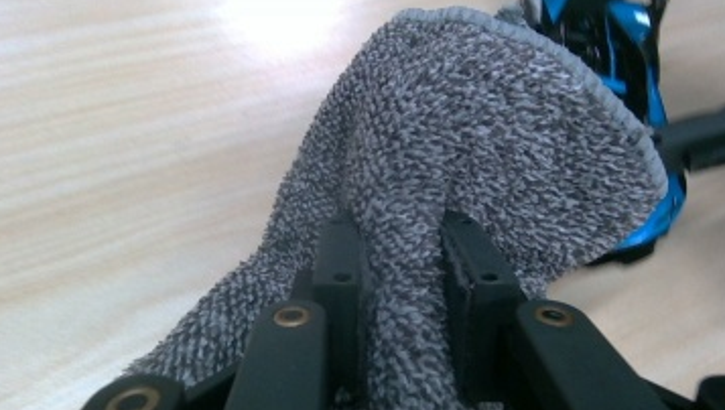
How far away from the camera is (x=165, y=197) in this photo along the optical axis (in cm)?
15.9

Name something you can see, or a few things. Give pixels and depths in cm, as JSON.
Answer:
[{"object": "grey knitted terry cloth", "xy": [451, 149], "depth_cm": 9.9}]

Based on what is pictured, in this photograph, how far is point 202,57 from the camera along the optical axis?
0.645ft

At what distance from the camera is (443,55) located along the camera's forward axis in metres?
0.098

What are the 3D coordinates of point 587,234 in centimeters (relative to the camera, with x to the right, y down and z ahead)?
(5.5, 0.7, 10.8)

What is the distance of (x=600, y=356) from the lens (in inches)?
2.39

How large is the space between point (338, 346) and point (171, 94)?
15.0cm

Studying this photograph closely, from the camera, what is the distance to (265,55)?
20.3 centimetres

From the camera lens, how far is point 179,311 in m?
0.139

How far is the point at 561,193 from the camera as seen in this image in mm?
104

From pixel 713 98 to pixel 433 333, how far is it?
245 mm

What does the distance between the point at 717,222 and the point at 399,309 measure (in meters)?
0.184

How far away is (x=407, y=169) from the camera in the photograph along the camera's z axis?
0.321 ft

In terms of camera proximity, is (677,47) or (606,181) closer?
(606,181)

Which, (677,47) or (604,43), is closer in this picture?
(604,43)

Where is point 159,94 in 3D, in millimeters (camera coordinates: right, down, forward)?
(-84, -46, 183)

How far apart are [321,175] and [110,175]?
0.087 metres

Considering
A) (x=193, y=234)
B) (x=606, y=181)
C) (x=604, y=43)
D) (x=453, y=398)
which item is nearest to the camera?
(x=453, y=398)
